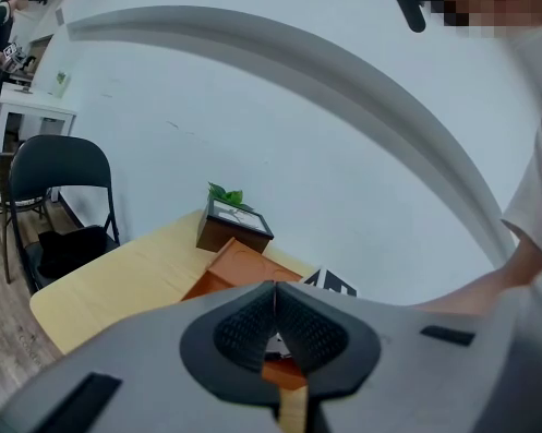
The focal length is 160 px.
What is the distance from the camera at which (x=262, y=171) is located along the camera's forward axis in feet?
2.092

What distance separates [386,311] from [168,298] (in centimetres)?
34.3

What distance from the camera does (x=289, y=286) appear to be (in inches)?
4.05

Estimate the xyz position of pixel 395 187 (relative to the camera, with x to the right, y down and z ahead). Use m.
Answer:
(0.531, -0.117, 0.592)

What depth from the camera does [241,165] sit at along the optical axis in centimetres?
64.0

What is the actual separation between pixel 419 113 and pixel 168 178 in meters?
1.089

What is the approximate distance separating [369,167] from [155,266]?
768mm

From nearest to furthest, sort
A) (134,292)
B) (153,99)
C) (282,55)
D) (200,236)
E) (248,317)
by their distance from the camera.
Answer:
(248,317)
(134,292)
(200,236)
(282,55)
(153,99)

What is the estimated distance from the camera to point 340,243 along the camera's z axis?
2.236ft

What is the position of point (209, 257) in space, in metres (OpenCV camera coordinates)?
(-0.169, 0.117, 0.442)

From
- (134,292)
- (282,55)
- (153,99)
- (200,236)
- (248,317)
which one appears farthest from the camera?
(153,99)

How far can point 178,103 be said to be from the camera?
59.7 cm

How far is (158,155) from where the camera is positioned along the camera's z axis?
66.7 cm

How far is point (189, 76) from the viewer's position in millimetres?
560

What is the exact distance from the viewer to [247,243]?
49.0 centimetres

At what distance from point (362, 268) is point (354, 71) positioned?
0.832 metres

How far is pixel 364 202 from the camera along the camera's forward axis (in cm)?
62.4

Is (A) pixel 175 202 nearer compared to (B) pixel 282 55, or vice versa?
(B) pixel 282 55

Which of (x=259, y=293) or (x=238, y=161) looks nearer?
(x=259, y=293)

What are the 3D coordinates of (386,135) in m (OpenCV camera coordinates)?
(0.477, -0.325, 0.540)

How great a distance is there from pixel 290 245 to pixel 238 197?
0.989 ft

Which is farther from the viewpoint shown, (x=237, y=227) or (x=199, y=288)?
(x=237, y=227)

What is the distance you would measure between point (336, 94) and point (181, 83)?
69.9cm
